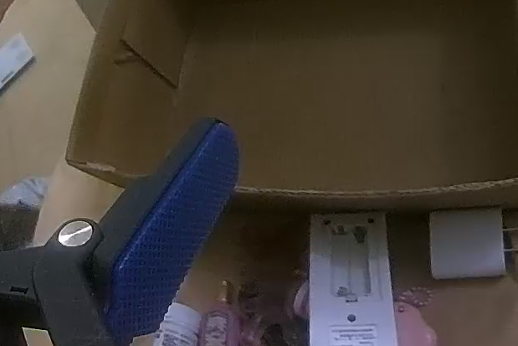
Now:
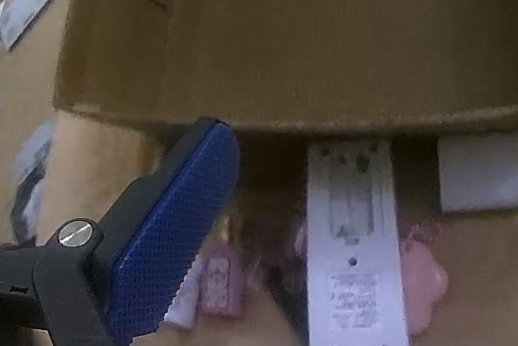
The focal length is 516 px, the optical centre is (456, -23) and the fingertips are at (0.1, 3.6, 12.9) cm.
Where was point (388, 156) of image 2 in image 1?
[384, 227]
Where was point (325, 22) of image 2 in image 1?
[325, 106]
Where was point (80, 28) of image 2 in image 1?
[95, 93]
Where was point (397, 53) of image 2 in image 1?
[392, 137]
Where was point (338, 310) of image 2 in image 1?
out of view
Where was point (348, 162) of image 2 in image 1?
[347, 233]
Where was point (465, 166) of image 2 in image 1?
[453, 237]
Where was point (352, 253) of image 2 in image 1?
[351, 310]
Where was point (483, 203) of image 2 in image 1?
[469, 271]
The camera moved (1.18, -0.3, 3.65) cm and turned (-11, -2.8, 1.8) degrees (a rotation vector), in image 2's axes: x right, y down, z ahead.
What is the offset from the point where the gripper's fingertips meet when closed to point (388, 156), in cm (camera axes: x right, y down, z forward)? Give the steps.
Same point in image 1: (384, 227)
Lens distortion: too large to triangulate
Depth ≈ 25.1 cm
Right of the camera ≈ -3.5 cm
Down from the camera ≈ 9.1 cm
From the fingertips = (right, down, depth) - fingertips = (-3.5, 9.1, 25.1) - (0.1, 3.6, 12.9) = (-3.6, 5.5, 12.2) cm
Is that point where the fingertips would close? no
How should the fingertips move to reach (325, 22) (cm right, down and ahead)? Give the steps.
Same point in image 1: (325, 106)
Lens distortion: too large to triangulate
Depth ≈ 33.4 cm
Right of the camera ≈ -8.7 cm
Down from the camera ≈ 3.0 cm
From the fingertips = (right, down, depth) - fingertips = (-8.7, 3.0, 33.4) - (0.1, 3.6, 12.9) = (-8.8, -0.6, 20.5) cm
Is that point where the fingertips would close? no
